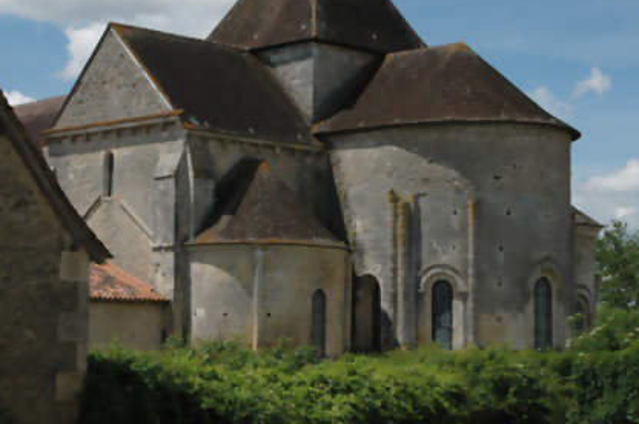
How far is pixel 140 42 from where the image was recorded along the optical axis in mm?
39496

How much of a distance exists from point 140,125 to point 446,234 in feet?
35.6

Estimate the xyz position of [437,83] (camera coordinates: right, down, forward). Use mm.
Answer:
(4150, -4533, 40600)

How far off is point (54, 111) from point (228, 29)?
38.8ft

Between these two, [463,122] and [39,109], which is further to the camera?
[39,109]

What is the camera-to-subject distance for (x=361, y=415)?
1809 cm

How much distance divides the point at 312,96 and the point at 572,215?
33.7 ft

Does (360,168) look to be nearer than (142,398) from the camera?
No

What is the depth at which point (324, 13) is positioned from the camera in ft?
143

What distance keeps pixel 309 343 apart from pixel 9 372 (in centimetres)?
2184

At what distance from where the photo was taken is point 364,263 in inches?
1563

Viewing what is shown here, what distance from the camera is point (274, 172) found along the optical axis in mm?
39383

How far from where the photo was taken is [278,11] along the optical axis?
44683 millimetres

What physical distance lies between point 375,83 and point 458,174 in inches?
239

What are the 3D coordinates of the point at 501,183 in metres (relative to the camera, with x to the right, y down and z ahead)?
(6.11, -0.95, 38.61)

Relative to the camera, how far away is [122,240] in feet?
126

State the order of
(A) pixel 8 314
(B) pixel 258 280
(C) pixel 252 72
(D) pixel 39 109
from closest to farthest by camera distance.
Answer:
(A) pixel 8 314 → (B) pixel 258 280 → (C) pixel 252 72 → (D) pixel 39 109

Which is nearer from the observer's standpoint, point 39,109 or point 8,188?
point 8,188

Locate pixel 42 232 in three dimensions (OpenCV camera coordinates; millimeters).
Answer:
(-3653, 273, 15005)

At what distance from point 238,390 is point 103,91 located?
80.3 feet

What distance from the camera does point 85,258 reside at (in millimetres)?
15446

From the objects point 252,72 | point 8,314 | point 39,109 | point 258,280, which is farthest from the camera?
point 39,109

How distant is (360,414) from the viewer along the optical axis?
18092mm
